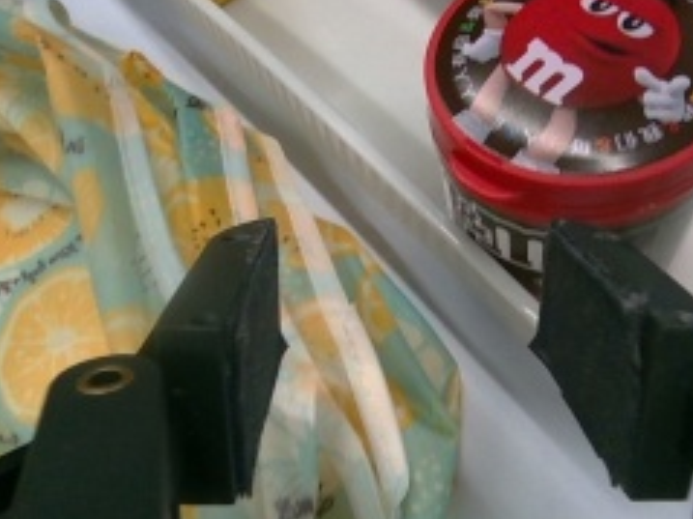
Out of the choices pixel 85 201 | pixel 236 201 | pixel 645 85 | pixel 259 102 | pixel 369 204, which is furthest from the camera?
pixel 259 102

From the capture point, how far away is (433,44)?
136 mm

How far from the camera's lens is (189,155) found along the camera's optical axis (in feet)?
0.574

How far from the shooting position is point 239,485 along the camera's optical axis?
79 mm

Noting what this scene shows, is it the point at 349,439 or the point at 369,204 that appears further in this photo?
the point at 369,204

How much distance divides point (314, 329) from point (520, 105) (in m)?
0.071

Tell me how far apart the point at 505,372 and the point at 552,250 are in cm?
8.4

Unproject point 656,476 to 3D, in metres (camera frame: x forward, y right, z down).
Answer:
(0.077, 0.039, 0.027)

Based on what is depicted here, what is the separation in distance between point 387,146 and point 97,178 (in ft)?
0.330

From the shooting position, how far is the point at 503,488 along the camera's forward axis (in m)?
0.164

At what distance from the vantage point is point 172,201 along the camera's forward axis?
0.168m

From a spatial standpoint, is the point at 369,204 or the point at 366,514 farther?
the point at 369,204

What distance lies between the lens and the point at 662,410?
2.88 inches

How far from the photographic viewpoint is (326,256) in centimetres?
17.4

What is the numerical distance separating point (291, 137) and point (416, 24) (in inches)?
2.59

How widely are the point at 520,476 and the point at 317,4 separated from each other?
19.3 cm

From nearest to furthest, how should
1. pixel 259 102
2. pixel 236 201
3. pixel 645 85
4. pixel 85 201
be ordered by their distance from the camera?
1. pixel 645 85
2. pixel 85 201
3. pixel 236 201
4. pixel 259 102

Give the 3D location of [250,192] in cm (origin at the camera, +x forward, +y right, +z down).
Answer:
(17.6, -2.6, -1.9)

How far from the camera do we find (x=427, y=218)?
6.31 inches

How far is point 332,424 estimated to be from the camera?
132mm

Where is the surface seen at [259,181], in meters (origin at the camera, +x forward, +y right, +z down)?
(0.186, -0.025, -0.023)

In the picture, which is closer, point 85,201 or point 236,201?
point 85,201

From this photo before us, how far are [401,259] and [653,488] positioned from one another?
0.126 metres
